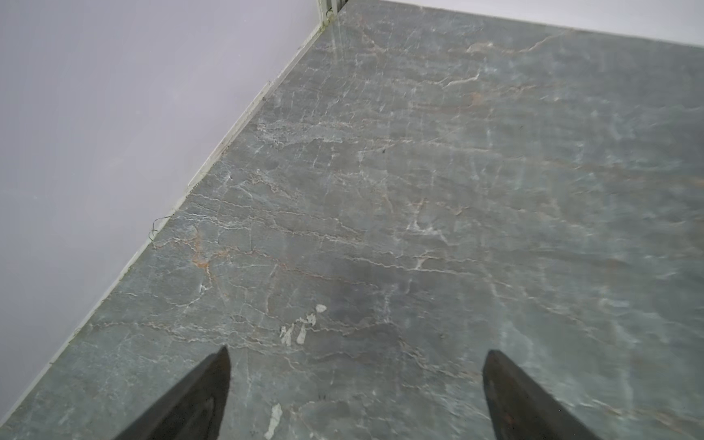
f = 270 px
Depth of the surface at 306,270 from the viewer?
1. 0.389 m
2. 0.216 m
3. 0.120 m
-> 2
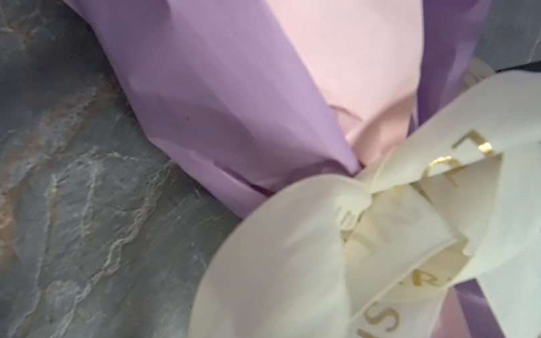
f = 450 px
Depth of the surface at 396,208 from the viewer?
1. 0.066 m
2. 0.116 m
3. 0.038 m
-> 2
